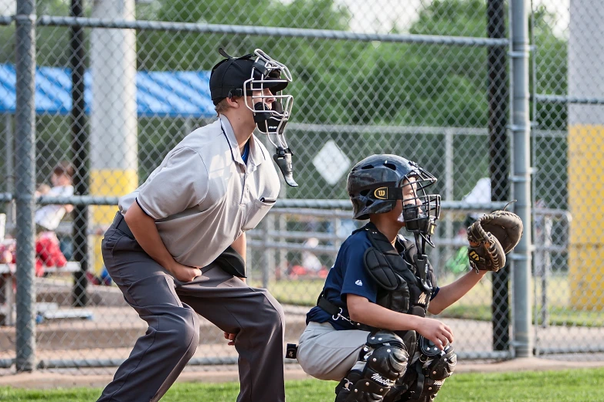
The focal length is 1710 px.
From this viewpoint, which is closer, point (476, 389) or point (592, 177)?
point (476, 389)

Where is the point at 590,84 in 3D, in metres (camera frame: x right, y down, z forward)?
(3.39, -1.37, 20.11)

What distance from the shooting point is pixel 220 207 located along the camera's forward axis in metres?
7.21

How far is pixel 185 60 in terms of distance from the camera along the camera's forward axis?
131 feet

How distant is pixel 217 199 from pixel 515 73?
619cm

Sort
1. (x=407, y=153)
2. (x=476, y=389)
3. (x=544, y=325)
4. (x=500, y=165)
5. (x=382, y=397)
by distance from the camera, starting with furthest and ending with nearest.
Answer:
(x=407, y=153)
(x=544, y=325)
(x=500, y=165)
(x=476, y=389)
(x=382, y=397)

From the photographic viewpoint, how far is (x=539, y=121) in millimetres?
41064

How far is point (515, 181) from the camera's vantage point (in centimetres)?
1276

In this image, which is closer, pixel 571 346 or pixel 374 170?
pixel 374 170

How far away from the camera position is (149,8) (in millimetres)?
46281

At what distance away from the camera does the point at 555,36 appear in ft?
149

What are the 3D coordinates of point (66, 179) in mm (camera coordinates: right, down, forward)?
(-2621, -240, 18999)

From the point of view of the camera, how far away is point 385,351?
6836mm

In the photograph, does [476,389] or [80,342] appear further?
[80,342]

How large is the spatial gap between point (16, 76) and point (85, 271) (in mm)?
4763

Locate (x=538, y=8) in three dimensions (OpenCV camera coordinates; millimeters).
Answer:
(2025, -1652, 14634)

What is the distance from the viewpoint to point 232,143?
7414 millimetres

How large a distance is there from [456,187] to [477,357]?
2366 centimetres

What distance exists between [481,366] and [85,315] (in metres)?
4.06

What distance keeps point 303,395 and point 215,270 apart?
2.60 m

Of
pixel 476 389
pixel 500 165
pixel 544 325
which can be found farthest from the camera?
pixel 544 325

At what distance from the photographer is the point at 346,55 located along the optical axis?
49.1 m

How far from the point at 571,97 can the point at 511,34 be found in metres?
0.70
